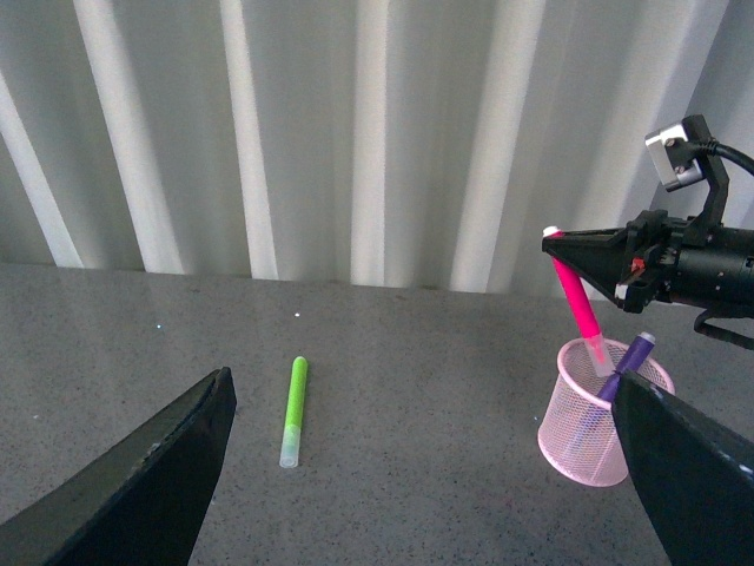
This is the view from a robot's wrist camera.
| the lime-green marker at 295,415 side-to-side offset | left 9 cm |
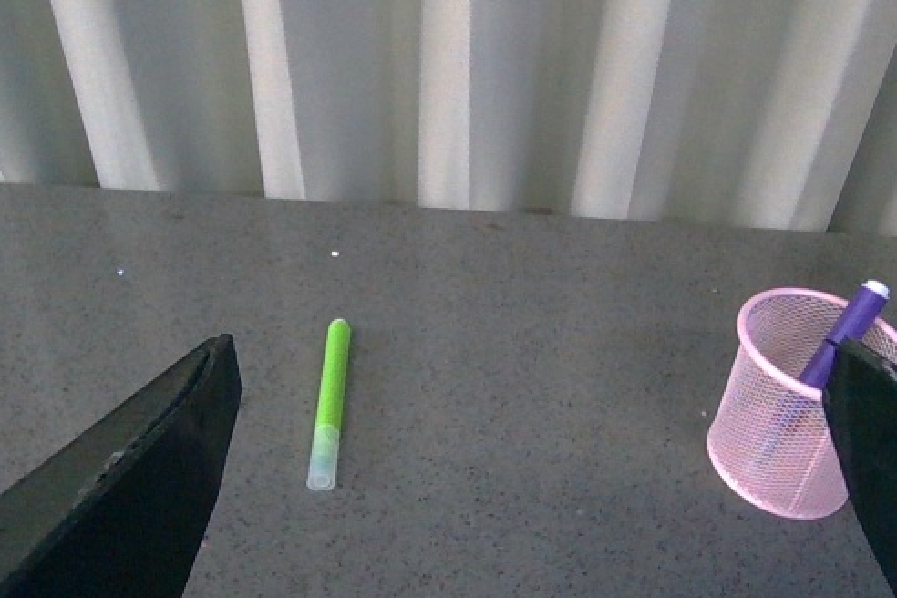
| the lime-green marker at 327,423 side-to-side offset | left 9 cm |
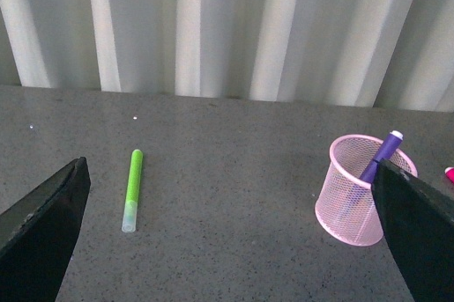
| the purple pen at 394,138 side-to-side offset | right 22 cm |
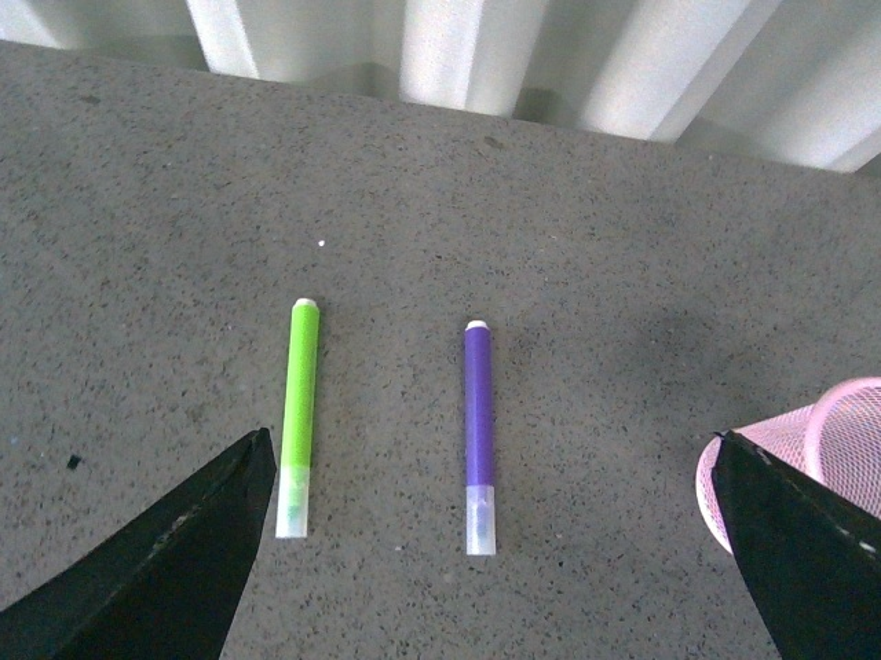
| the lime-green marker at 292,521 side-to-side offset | left 8 cm |
